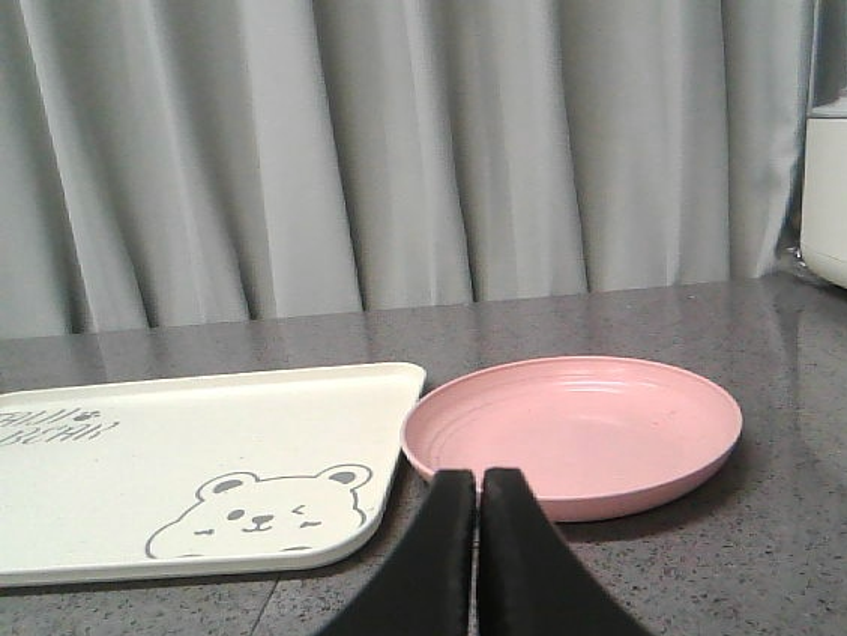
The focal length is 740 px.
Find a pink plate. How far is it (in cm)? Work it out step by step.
Pixel: (611, 436)
Opposite edges: (403, 439), (736, 439)
Span in the image = 736 - 403 = 333 px
True span ≈ 18.7 cm
Depth = focal length * true span / span in the image = 740 * 18.7 / 333 = 41.6 cm
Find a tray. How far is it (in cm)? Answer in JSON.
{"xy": [238, 472], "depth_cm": 46.5}
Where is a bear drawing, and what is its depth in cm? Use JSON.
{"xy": [242, 514], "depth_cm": 41.5}
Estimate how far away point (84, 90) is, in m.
0.799
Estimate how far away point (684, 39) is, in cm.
74.5
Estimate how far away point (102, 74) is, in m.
0.802
